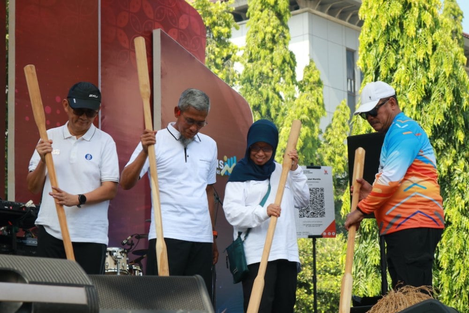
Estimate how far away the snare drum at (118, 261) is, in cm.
986.8
